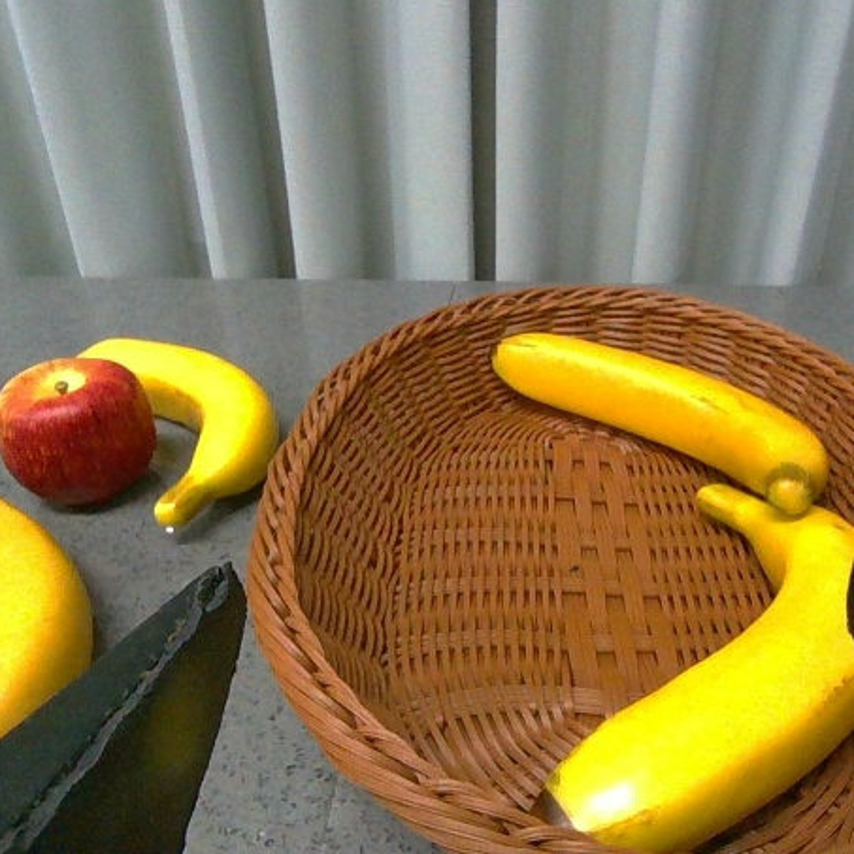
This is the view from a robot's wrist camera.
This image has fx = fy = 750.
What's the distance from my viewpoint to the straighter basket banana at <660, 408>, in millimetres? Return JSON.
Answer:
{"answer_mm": 366}
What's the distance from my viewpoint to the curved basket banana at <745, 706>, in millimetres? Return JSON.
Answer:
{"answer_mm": 209}
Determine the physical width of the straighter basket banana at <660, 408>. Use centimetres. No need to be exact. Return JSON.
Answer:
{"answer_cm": 4}
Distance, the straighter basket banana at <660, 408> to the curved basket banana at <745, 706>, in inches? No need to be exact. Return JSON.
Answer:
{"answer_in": 7}
